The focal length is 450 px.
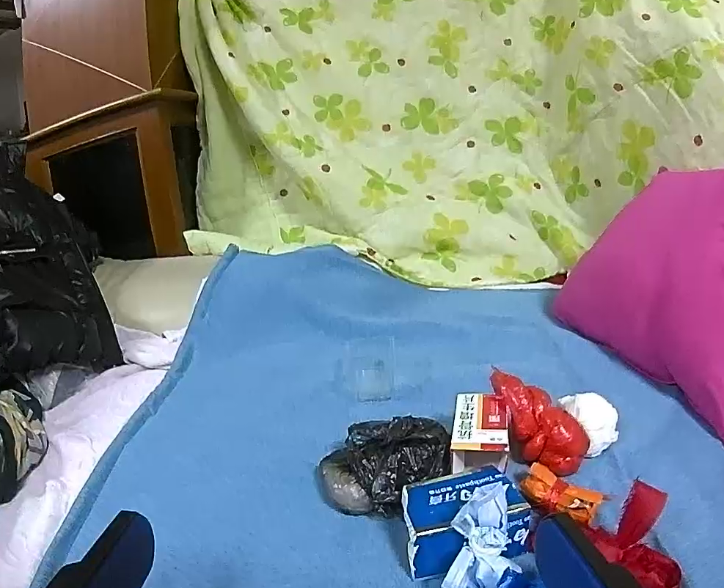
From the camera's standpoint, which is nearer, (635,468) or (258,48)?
(635,468)

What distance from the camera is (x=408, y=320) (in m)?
0.657

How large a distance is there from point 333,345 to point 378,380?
0.351 ft

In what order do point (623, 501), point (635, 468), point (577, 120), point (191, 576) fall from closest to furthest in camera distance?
1. point (191, 576)
2. point (623, 501)
3. point (635, 468)
4. point (577, 120)

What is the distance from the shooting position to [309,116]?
3.251 ft

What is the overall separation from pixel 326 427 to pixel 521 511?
0.739 ft

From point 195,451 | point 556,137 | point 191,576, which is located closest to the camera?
point 191,576

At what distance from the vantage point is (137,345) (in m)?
0.653

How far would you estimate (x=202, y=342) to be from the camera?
62.8cm

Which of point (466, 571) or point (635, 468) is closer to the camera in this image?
point (466, 571)

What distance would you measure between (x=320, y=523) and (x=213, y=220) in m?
0.912

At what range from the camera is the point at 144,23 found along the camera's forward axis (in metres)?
0.790

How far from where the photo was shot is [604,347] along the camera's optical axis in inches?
22.01

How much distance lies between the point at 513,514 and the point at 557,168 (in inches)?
35.08

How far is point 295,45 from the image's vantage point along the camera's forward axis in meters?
0.969

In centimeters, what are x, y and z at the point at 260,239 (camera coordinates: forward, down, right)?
(105.5, -13.5, -23.8)

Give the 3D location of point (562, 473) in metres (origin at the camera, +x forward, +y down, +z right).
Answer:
(0.344, 0.148, 0.179)

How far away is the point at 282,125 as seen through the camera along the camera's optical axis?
3.092ft

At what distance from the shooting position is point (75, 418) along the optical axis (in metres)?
0.488

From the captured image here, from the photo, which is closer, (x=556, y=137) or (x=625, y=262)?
(x=625, y=262)

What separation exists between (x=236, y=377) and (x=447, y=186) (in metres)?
0.671

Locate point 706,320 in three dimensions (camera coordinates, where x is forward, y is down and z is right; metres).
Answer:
(0.401, 0.006, 0.390)

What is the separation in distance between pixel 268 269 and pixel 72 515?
486 mm
